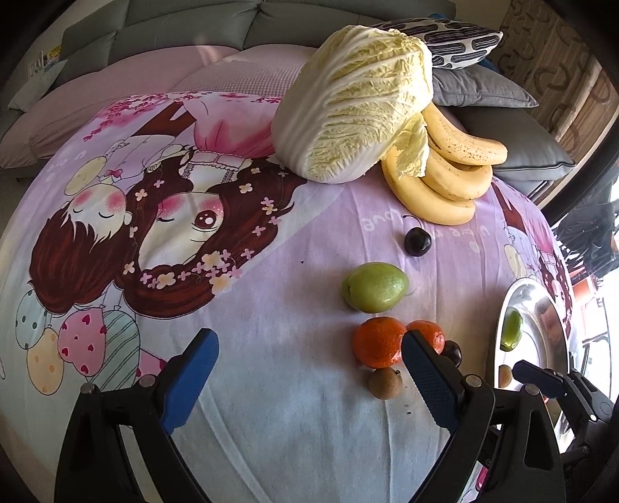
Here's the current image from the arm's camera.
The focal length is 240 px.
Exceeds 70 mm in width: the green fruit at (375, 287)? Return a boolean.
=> false
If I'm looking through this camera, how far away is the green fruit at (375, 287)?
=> approximately 16.4 cm
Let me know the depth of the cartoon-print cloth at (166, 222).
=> approximately 18.7 cm
